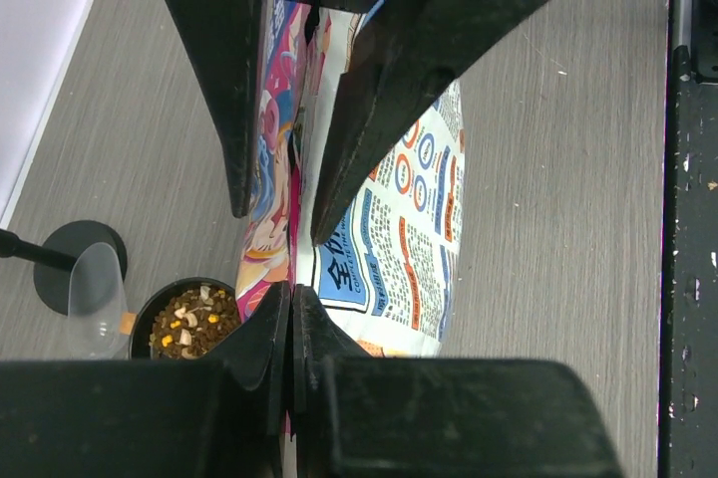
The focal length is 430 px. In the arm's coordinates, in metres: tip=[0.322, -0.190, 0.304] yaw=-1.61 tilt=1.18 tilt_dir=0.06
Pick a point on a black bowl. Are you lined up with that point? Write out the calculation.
Black bowl: at (158, 303)
Spot straight below the gripper: (355, 342)
Error right in the picture ≈ -0.187 m
Error up in the picture ≈ 0.036 m
Picture right, in the arm's axes = (cos(yaw), sin(yaw)) = (cos(-1.61), sin(-1.61)) = (-0.039, -0.999)
Picture up, in the arm's axes = (-sin(yaw), cos(yaw)) = (0.999, -0.039)
Move = error right * picture right + error up * picture up = -0.187 * (-0.039, -0.999) + 0.036 * (0.999, -0.039) = (0.043, 0.185) m
Goal = tip + move = (0.322, -0.190) + (0.043, 0.185) = (0.365, -0.005) m
Distance to move = sqrt(0.043^2 + 0.185^2) = 0.190 m
Lined up (within 0.02 m)? 0.190 >= 0.02, so no
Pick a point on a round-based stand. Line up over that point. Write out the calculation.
Round-based stand: at (78, 234)
Spot straight below the gripper: (355, 342)
Error right in the picture ≈ -0.308 m
Error up in the picture ≈ 0.120 m
Picture right, in the arm's axes = (cos(yaw), sin(yaw)) = (cos(-1.61), sin(-1.61)) = (-0.039, -0.999)
Picture up, in the arm's axes = (-sin(yaw), cos(yaw)) = (0.999, -0.039)
Move = error right * picture right + error up * picture up = -0.308 * (-0.039, -0.999) + 0.120 * (0.999, -0.039) = (0.132, 0.303) m
Goal = tip + move = (0.322, -0.190) + (0.132, 0.303) = (0.454, 0.113) m
Distance to move = sqrt(0.132^2 + 0.303^2) = 0.331 m
Lined up before moving (within 0.02 m)? 0.331 >= 0.02, so no
